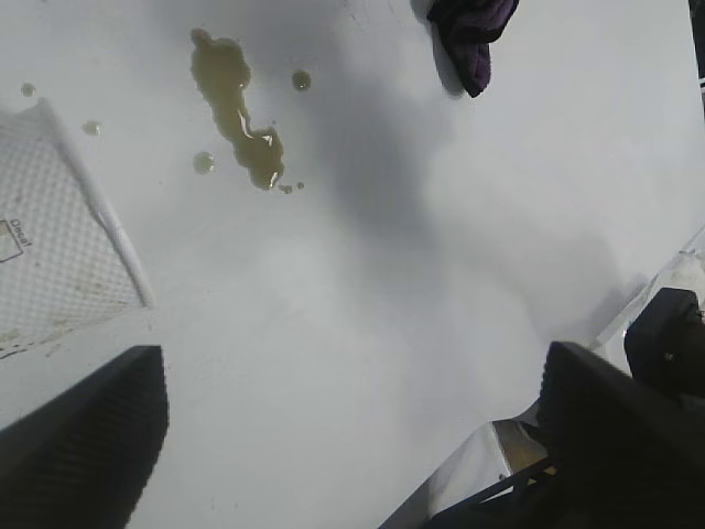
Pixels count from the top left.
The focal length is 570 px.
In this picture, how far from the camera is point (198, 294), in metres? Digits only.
0.291
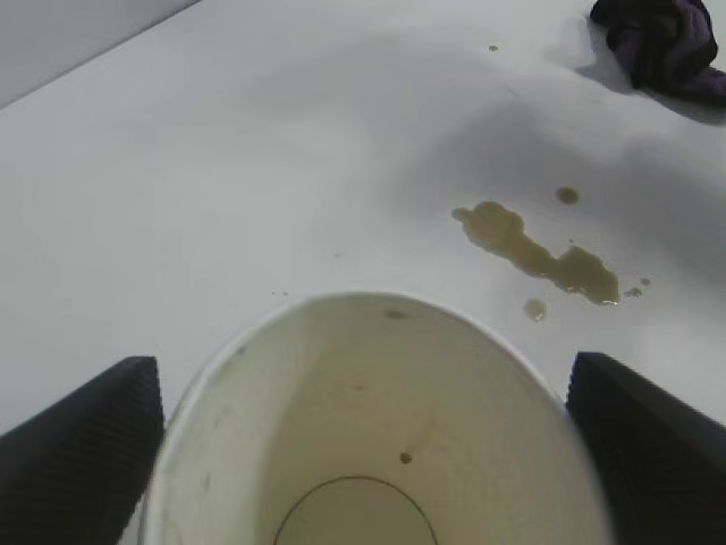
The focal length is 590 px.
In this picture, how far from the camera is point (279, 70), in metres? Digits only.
0.349
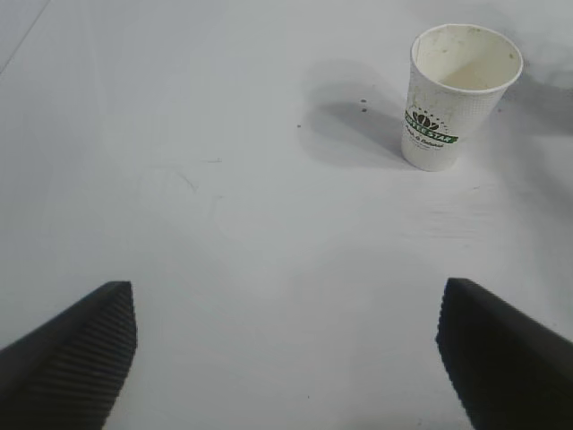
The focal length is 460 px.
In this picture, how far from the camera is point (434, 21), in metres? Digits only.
0.580
